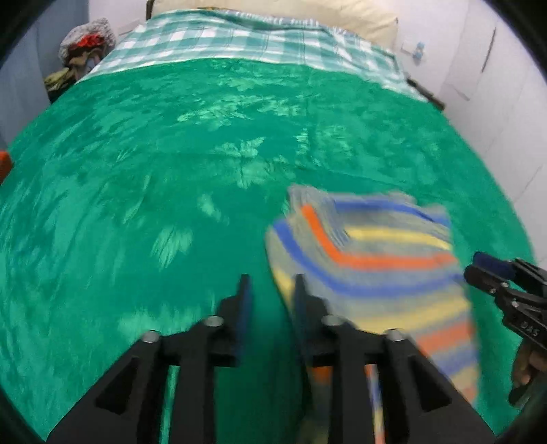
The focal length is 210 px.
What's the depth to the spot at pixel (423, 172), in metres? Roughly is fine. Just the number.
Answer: 0.25
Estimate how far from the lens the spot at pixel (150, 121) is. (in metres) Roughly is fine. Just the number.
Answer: 0.25
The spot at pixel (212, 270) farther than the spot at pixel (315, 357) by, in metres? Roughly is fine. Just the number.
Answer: 0.08
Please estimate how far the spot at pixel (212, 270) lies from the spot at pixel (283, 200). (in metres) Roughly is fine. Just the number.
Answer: 0.08
